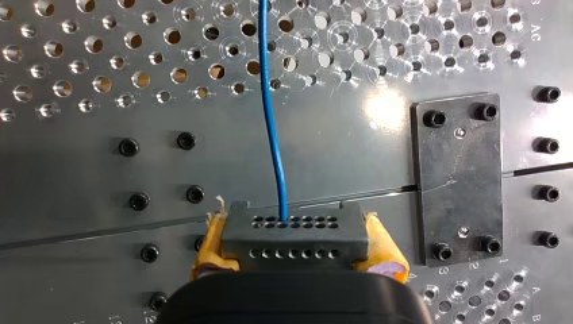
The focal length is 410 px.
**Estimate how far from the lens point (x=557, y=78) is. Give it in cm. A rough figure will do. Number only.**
24

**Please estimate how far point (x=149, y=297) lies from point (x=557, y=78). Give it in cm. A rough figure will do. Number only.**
27

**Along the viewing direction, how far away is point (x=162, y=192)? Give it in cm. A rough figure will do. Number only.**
23

